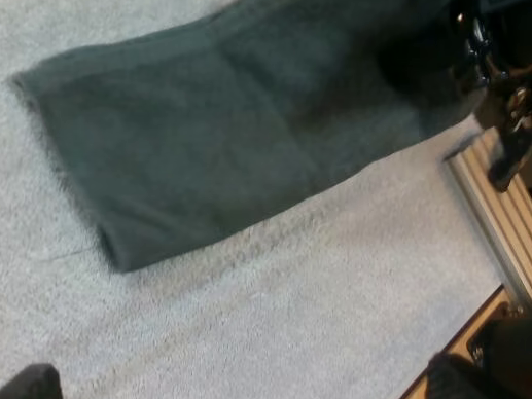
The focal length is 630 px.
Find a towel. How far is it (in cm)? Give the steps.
Pixel: (205, 134)
Edges: (226, 6), (294, 203)
Apparent span = √((294 - 226)² + (203 - 6)²) = 208 px
Real span ≈ 14.4 cm
Distance = focal length × real span / apparent span = 630 × 14.4 / 208 = 43.6 cm
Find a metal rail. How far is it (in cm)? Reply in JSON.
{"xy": [493, 207], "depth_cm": 55.1}
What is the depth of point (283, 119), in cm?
44.1
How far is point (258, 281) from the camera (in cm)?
40.3
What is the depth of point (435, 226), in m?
0.53
